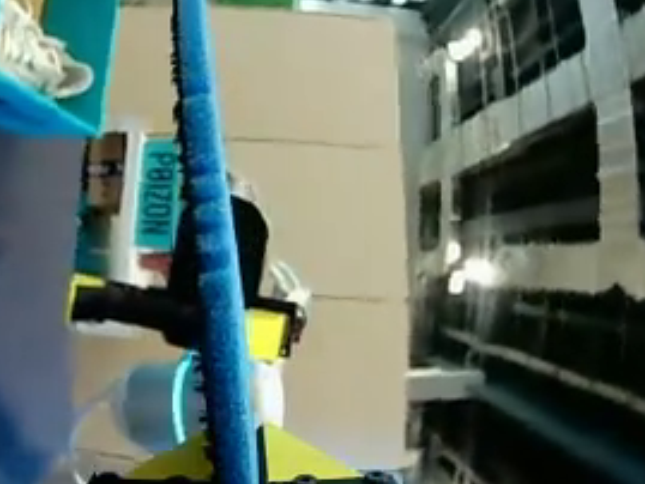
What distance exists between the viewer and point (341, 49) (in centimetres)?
262.9

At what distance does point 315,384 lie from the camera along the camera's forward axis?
223.7 cm

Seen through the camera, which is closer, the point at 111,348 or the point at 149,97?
the point at 111,348

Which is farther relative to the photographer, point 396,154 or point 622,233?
point 622,233

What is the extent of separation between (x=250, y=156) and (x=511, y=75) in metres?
6.239

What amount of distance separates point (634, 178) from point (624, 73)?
4.029 ft

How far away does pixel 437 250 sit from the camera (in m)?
8.535

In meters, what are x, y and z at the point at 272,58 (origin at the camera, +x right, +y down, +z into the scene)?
(-0.249, -0.974, 2.565)

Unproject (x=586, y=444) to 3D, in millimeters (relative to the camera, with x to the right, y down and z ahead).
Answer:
(3280, 2413, 5215)

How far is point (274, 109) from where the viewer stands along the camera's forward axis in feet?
8.266

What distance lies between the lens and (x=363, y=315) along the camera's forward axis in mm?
2348

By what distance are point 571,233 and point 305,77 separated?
15.797ft

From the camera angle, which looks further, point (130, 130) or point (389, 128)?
point (389, 128)

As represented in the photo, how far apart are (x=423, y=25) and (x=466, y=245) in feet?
13.576

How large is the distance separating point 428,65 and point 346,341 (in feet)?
24.841

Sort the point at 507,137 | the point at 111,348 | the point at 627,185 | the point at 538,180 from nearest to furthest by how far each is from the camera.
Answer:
the point at 111,348 → the point at 627,185 → the point at 538,180 → the point at 507,137

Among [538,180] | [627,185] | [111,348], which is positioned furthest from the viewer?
[538,180]

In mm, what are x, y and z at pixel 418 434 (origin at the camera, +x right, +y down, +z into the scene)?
(1699, 3242, 8080)

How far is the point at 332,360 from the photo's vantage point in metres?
2.275

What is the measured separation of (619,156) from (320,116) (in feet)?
14.148

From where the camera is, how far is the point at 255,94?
2.517 meters

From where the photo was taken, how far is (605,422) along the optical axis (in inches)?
196.47

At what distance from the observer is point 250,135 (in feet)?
8.114
